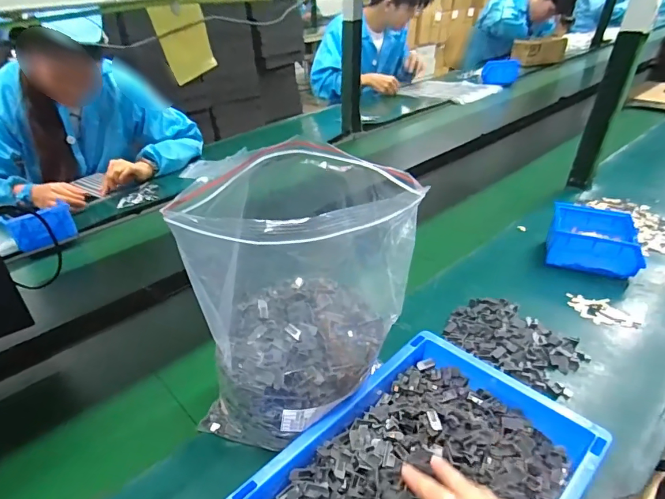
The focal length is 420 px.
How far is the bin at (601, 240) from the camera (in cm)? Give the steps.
Endpoints: (546, 241), (645, 260)
True size ≈ 17.1 cm
Apparent size = sqrt((645 - 546)^2 + (260 - 241)^2) = 101 px
Depth = focal length * true size / apparent size = 420 * 17.1 / 101 = 71.1 cm
